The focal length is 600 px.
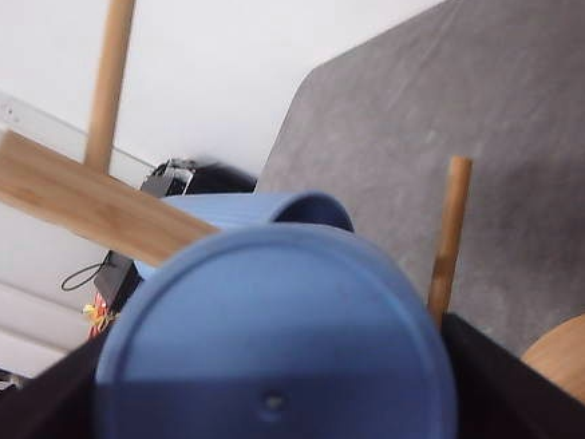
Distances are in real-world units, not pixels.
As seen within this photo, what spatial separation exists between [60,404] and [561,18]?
0.537 meters

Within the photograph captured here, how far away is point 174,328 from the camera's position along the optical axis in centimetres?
9.3

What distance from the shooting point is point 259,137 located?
140.2 cm

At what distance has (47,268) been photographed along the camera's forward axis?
6.908 feet

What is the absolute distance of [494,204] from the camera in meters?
0.490

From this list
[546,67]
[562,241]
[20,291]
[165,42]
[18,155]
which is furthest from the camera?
[20,291]

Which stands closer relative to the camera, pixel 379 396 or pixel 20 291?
pixel 379 396

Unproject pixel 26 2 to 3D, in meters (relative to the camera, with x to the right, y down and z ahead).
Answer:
(-0.550, -0.449, 1.231)

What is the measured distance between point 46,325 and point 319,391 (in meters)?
2.222

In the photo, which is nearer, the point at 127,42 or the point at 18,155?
the point at 18,155

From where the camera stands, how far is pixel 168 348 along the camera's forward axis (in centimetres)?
9.3

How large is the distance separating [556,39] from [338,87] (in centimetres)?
39.6

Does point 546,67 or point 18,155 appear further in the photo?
point 546,67

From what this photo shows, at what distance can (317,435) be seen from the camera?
0.296 ft

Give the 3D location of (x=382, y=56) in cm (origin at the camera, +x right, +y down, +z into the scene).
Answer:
(11.8, -21.3, 78.8)

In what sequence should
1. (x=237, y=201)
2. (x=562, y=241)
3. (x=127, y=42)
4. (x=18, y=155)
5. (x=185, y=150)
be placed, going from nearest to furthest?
(x=18, y=155) → (x=127, y=42) → (x=237, y=201) → (x=562, y=241) → (x=185, y=150)

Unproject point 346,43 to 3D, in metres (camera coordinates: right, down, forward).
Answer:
(0.079, -0.261, 0.890)

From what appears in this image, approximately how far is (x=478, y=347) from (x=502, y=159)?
42.2 centimetres

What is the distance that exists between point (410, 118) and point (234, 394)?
0.600 meters

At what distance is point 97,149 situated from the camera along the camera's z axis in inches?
8.87

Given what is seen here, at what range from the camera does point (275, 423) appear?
0.091 metres

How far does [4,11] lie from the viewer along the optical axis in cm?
132.9

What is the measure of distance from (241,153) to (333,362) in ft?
4.941
